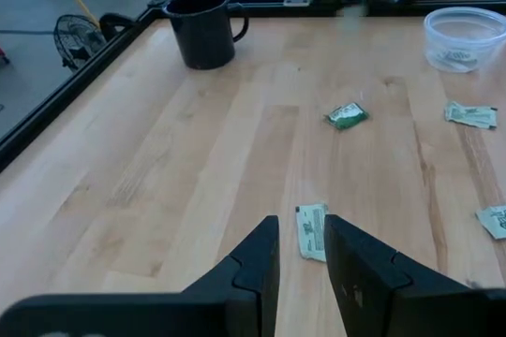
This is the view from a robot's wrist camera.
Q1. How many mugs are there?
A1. There is one mug.

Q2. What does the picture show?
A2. A black gripper reaches over a light wooden table with small packets, a dark mug and a clear plastic container on it.

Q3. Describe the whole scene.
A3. A wooden tabletop with a dark edge holds several small green and white packets spread apart. A black mug stands near the far edge, with a clear round container off to the right. Black gripper fingers come in from the bottom, close to one of the packets.

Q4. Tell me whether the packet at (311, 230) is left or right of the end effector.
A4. right

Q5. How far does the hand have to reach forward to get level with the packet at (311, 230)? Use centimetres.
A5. 14.6

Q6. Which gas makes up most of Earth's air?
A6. Nitrogen

